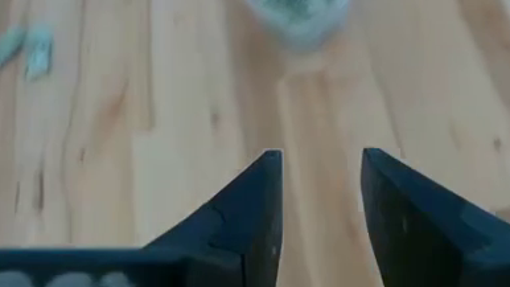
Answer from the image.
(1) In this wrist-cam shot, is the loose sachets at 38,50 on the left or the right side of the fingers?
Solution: left
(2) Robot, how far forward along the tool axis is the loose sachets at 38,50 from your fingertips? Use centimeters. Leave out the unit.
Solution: 30.8
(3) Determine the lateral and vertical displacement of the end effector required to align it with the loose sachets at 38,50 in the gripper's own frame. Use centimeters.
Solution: 25.5 left, 4.6 down
